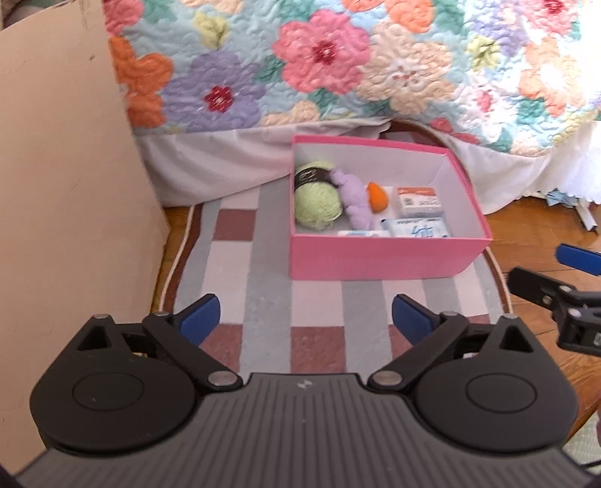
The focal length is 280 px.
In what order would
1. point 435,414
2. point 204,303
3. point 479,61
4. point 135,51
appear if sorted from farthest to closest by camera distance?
point 479,61 → point 135,51 → point 204,303 → point 435,414

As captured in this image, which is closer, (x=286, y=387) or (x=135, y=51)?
(x=286, y=387)

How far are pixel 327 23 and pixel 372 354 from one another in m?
0.49

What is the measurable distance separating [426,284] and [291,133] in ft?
1.11

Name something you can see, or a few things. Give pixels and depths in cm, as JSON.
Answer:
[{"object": "checked rug", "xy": [263, 263], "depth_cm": 41.4}]

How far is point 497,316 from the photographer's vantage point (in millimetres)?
373

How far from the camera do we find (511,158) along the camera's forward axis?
416 mm

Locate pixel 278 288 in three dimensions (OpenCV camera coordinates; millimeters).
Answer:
(-35, 80, 389)

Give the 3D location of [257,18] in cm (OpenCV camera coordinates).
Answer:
(-7.0, -32.8, 33.5)

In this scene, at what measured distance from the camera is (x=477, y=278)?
0.42 metres

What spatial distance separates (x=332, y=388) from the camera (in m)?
0.06

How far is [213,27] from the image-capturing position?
29.5 cm

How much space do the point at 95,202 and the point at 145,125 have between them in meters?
0.18

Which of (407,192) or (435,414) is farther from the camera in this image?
(407,192)

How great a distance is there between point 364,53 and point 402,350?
0.43 m

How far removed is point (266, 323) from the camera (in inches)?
14.03

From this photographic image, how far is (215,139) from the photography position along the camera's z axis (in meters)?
0.42

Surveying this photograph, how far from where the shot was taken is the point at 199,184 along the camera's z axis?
448 mm
